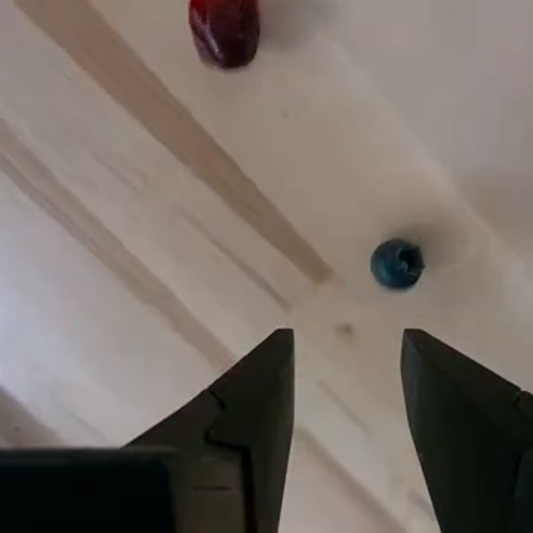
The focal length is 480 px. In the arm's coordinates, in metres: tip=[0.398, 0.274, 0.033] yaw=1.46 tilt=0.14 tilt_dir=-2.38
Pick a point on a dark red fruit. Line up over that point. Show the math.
Dark red fruit: at (215, 28)
Going straight down, the gripper lands at: (360, 298)
Offset right in the picture ≈ -0.036 m
Offset up in the picture ≈ 0.073 m
Picture right, in the arm's axes = (cos(yaw), sin(yaw)) = (cos(1.46), sin(1.46)) = (0.111, 0.994)
Picture up, in the arm's axes = (-sin(yaw), cos(yaw)) = (-0.994, 0.111)
Move = offset right × picture right + offset up × picture up = -0.036 × (0.111, 0.994) + 0.073 × (-0.994, 0.111) = (-0.077, -0.028) m
New position = tip + move = (0.398, 0.274) + (-0.077, -0.028) = (0.321, 0.246) m
Distance to move = √((-0.077)² + (-0.028)²) = 0.082 m
Lined up to begin with (within 0.02 m)? 0.082 ≥ 0.02, so no
